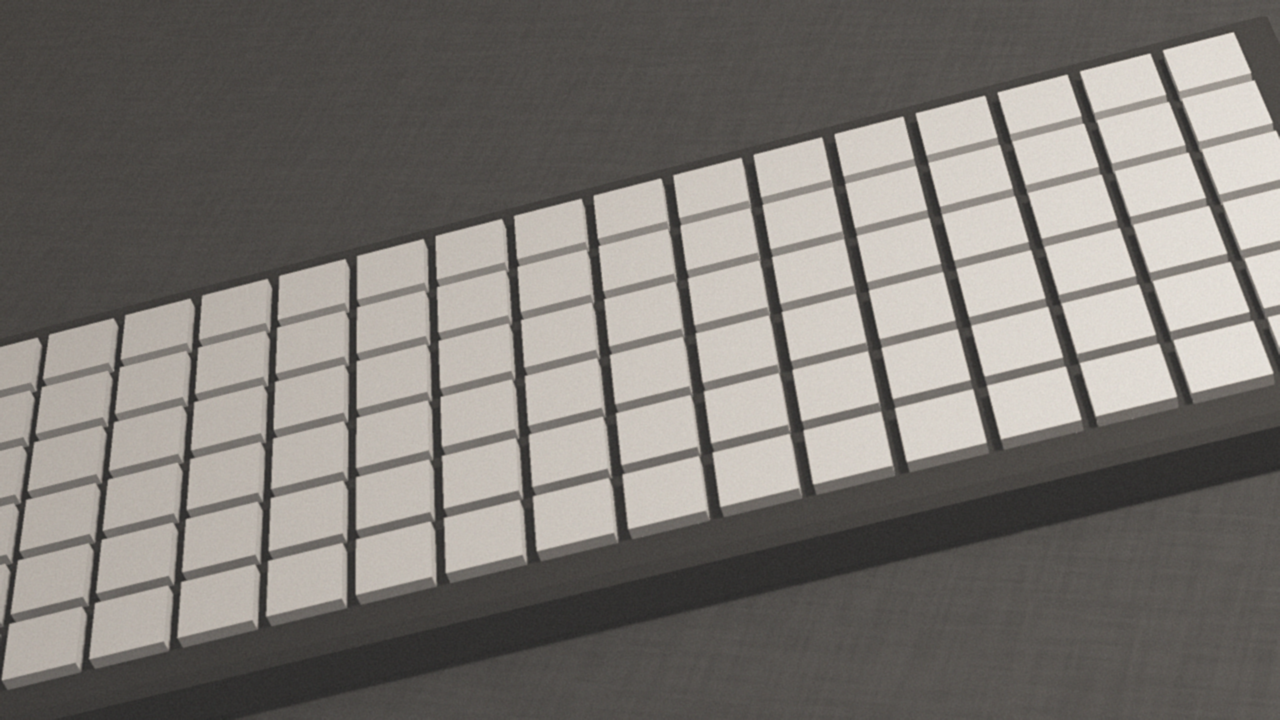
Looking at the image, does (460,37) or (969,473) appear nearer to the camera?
(969,473)

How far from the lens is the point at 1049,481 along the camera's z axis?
53.9 cm

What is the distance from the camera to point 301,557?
1.872 ft

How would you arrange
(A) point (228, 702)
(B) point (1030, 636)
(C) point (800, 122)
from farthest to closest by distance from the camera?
(C) point (800, 122)
(A) point (228, 702)
(B) point (1030, 636)

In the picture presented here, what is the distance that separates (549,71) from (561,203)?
3.02 inches

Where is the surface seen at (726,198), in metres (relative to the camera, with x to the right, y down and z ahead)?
(0.019, -0.036, 0.623)

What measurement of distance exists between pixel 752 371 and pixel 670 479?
0.033m

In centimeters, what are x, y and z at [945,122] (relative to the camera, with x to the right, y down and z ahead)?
(6.9, -5.4, 62.3)

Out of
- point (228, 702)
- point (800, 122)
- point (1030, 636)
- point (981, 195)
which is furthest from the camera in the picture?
point (800, 122)

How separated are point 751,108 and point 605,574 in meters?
0.167

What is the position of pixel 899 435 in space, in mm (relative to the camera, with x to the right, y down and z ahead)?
(52, 15, 556)

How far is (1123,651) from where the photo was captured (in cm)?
51.8

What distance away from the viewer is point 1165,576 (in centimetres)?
52.9

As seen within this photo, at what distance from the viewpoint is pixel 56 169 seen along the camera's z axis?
0.734m

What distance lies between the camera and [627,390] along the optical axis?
583mm

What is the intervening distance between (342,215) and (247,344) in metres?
0.068

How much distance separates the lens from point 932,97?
0.660 metres

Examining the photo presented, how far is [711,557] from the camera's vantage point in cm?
54.6

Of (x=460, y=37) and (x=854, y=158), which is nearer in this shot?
(x=854, y=158)

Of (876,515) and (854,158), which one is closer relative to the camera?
(876,515)

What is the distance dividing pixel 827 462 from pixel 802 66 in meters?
0.161

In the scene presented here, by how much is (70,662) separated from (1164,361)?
22.9 cm

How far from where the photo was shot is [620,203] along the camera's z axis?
632 millimetres
